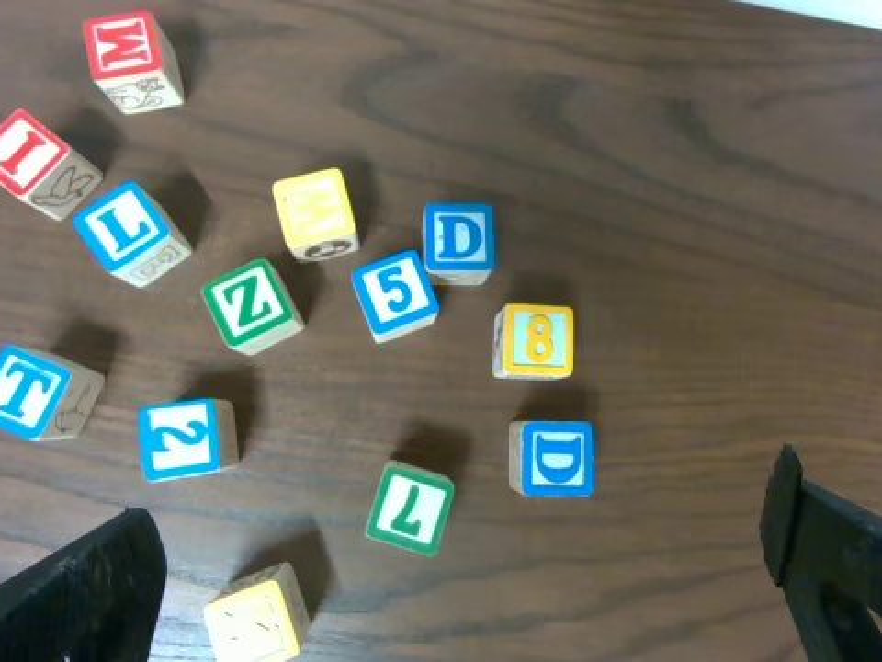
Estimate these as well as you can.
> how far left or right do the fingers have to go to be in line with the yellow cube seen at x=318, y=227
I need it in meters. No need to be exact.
left by 0.06m
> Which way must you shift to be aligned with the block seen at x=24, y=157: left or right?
left
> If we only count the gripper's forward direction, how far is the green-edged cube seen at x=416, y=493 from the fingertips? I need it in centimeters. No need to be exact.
about 12cm
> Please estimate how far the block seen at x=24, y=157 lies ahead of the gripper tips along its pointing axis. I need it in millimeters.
about 183mm
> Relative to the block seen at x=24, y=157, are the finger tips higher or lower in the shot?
lower
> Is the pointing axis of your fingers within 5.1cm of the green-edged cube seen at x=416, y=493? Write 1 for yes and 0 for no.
0
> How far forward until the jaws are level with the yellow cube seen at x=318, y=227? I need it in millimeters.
about 181mm
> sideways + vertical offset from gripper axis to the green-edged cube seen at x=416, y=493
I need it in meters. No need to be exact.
left by 0.01m, down by 0.09m
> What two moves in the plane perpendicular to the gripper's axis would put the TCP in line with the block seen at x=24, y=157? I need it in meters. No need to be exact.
left by 0.18m, up by 0.03m
